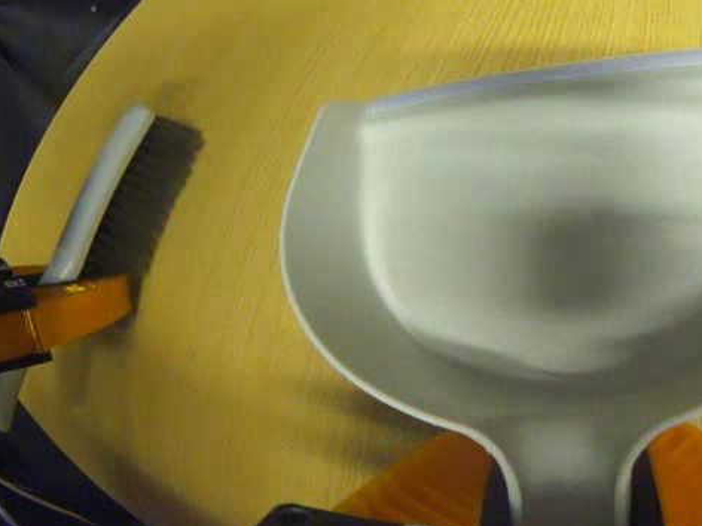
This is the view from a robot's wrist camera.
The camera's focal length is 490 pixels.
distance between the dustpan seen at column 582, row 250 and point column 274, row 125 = 7.8 inches.
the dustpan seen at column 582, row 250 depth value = 5.2 inches.
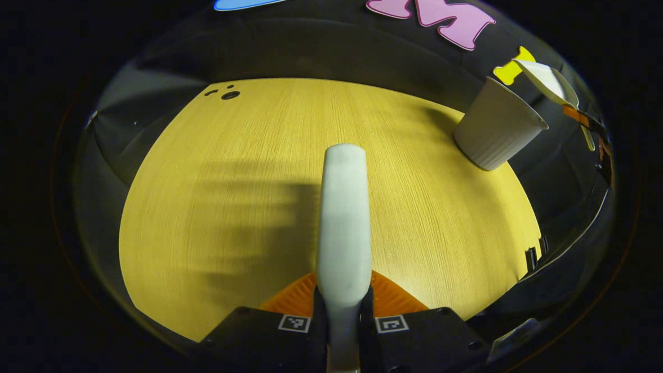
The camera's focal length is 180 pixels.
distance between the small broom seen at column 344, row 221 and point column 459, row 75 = 26.6 inches.
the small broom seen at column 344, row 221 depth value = 4.2 inches.
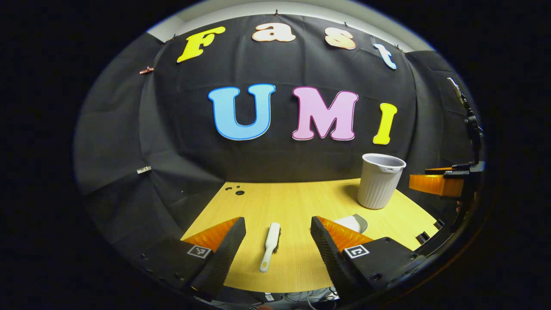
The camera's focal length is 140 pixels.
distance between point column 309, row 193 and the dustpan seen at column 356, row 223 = 13.2 inches.
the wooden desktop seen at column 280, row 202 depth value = 25.9 inches.
